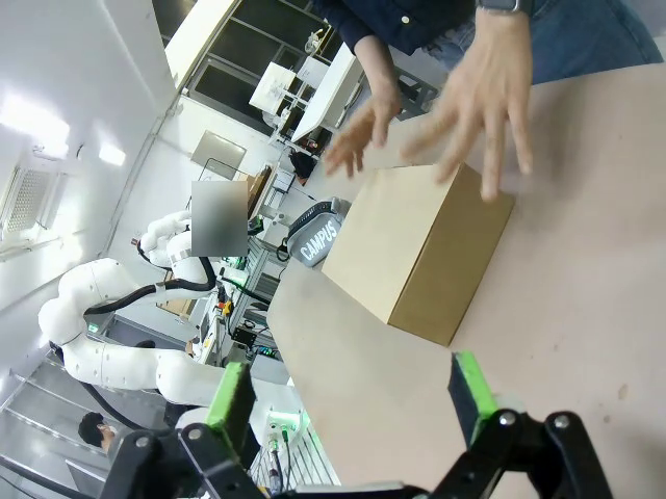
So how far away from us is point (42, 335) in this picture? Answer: About 3448 millimetres.
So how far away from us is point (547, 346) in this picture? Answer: About 280 millimetres.
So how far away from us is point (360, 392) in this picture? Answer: About 510 millimetres.
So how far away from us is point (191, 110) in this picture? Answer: About 5404 millimetres.
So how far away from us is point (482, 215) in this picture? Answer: About 375 millimetres.
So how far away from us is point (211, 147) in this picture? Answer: About 5565 millimetres.
